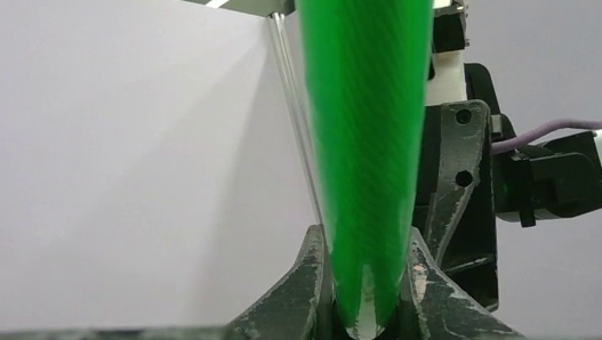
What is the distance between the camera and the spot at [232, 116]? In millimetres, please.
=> 1003 millimetres
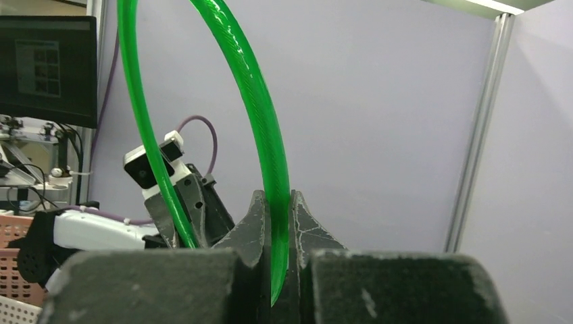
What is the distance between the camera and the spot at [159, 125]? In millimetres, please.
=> 713 millimetres
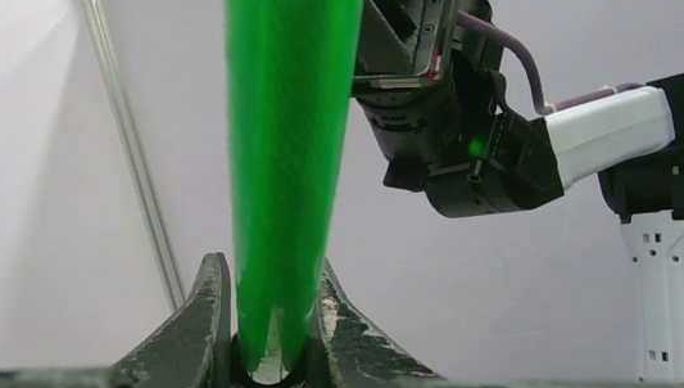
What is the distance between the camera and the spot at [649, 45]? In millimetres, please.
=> 752 millimetres
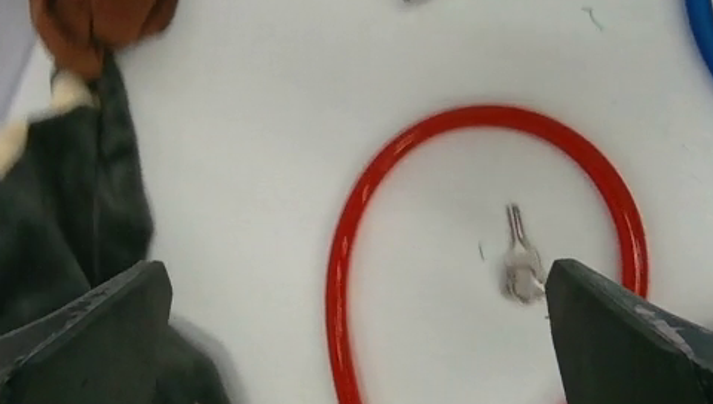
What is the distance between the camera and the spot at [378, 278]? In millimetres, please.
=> 371 millimetres
